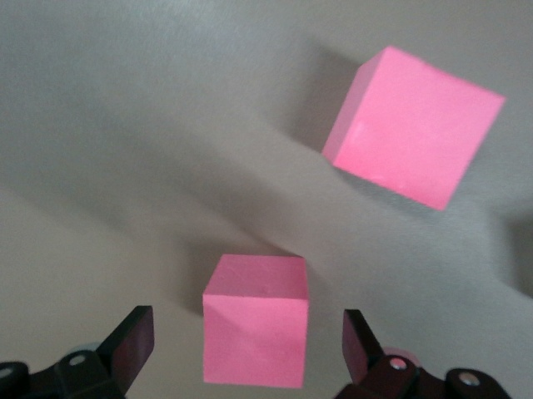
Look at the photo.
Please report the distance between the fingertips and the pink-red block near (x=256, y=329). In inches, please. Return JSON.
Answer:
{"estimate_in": 0.8}
